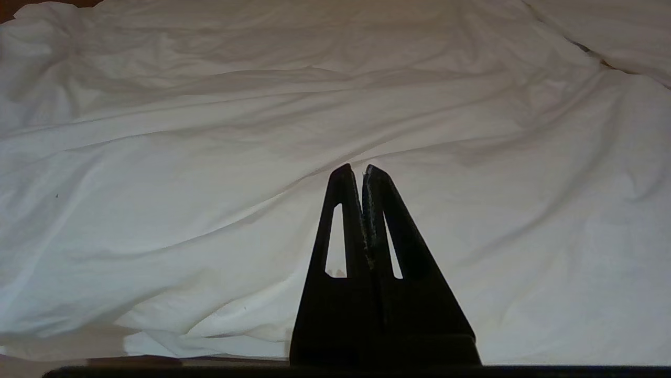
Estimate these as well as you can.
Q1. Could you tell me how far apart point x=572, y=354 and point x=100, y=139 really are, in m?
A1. Just about 0.523 meters.

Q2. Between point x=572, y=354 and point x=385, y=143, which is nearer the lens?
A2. Looks like point x=572, y=354.

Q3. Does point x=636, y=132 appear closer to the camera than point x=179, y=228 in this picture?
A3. Nope

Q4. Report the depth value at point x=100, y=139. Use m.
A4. I'd estimate 0.390 meters.

